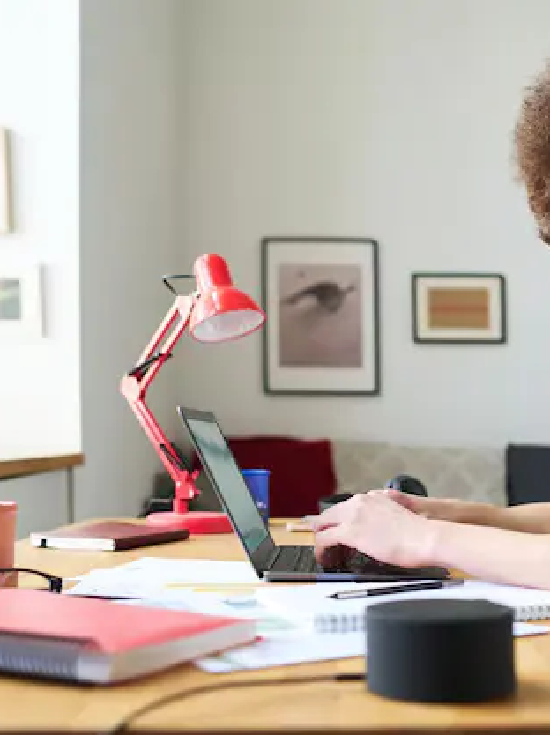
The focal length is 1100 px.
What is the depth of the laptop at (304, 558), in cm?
137.3
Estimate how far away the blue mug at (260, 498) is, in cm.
198.1
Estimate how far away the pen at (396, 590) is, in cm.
110.9
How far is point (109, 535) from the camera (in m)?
1.684
